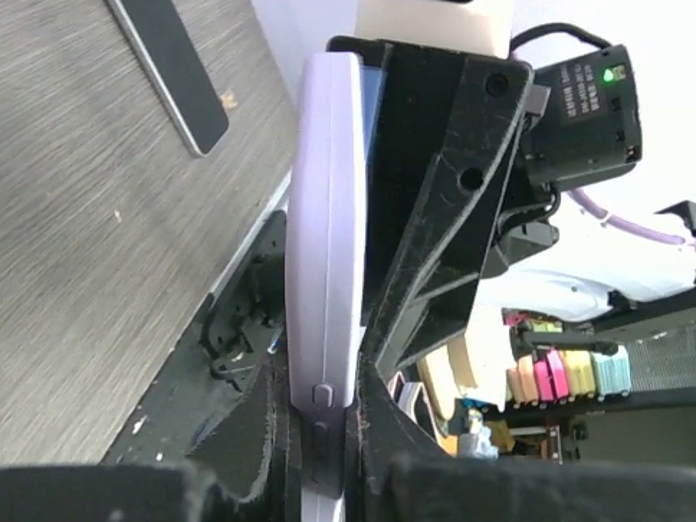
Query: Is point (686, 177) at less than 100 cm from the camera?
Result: yep
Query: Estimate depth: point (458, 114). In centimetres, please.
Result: 18.9 cm
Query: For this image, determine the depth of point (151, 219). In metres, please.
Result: 0.404 m
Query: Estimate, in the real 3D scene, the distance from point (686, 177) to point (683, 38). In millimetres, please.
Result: 173 mm
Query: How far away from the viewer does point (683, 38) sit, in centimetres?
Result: 59.4 cm
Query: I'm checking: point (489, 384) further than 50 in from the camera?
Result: nope
